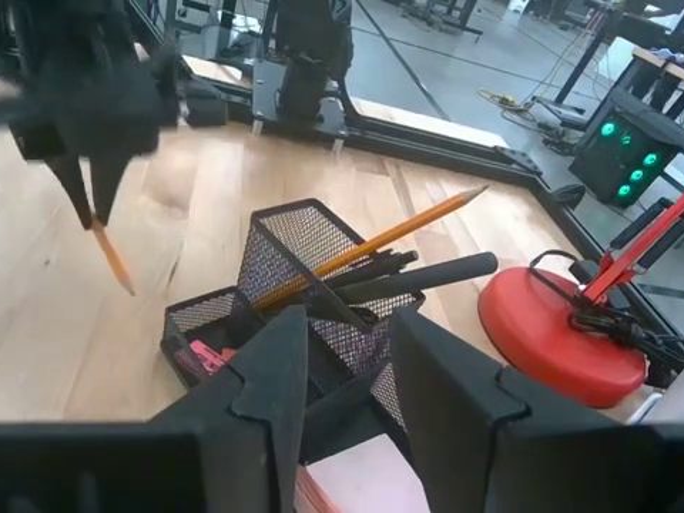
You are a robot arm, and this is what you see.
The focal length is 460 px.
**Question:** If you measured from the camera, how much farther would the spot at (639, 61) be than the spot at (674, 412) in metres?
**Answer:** The spot at (639, 61) sits 3.08 m further back.

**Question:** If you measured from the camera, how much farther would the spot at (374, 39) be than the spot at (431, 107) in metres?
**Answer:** The spot at (374, 39) sits 0.99 m further back.

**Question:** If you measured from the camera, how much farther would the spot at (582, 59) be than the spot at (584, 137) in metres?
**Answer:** The spot at (582, 59) sits 0.54 m further back.

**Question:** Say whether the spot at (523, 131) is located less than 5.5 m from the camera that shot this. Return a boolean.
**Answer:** True

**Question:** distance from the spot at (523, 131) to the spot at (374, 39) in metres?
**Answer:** About 1.74 m.

